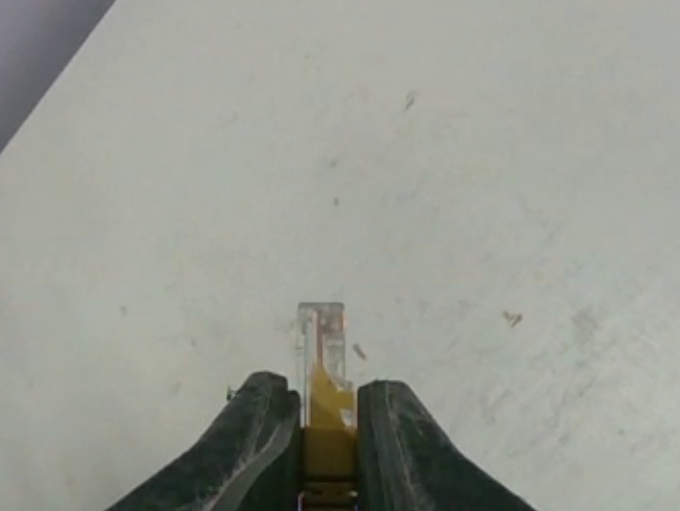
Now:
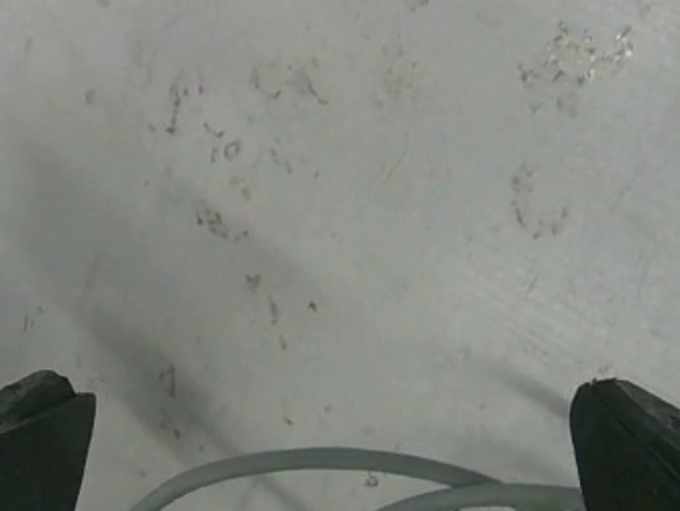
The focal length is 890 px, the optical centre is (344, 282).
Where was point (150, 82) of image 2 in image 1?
hidden
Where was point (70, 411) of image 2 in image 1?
on the gripper
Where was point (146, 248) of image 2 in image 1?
out of view
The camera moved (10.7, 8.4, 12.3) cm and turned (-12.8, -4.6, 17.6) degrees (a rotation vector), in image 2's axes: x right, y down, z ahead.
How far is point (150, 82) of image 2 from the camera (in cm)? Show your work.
In image 1: hidden, so can't triangulate
Depth ≈ 40.2 cm
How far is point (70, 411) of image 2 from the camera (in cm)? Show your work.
In image 1: it moves with the camera, so can't triangulate
Depth ≈ 14.1 cm
